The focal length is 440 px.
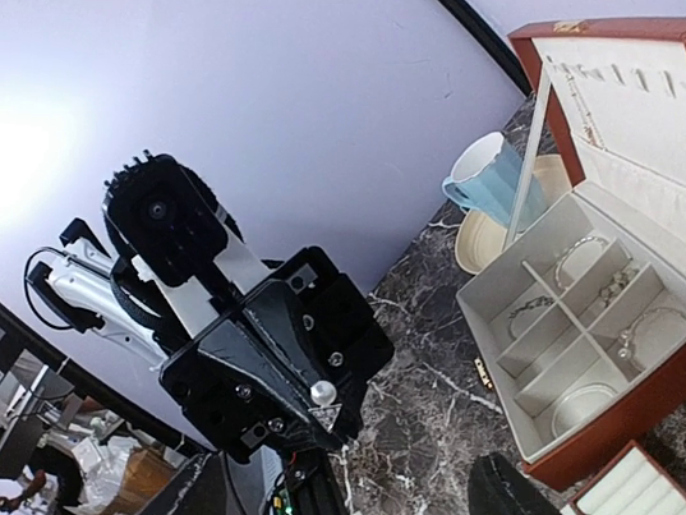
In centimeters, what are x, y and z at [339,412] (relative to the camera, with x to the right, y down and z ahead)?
(-0.1, 4.4, 11.9)

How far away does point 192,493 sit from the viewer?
2.89 inches

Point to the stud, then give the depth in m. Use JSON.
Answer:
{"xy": [322, 390], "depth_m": 0.119}

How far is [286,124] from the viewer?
2.381 feet

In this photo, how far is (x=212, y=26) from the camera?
2.156 feet

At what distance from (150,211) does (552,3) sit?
0.685 meters

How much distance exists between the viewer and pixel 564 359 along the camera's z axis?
31.7 centimetres

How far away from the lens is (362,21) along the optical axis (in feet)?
2.344

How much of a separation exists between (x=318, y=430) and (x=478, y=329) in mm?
328

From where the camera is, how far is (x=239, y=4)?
65.8cm

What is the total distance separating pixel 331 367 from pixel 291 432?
0.110ft

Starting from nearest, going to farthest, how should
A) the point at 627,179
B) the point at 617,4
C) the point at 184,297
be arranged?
the point at 184,297, the point at 627,179, the point at 617,4

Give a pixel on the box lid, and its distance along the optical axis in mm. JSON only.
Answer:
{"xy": [639, 82], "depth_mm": 213}

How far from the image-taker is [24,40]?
1.877 feet

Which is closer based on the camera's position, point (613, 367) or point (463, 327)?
point (613, 367)

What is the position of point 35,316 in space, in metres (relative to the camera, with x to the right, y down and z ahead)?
(-0.581, 0.111, 0.683)

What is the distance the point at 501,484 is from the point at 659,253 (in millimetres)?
291

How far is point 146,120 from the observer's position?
66.6cm

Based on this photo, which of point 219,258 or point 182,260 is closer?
point 182,260
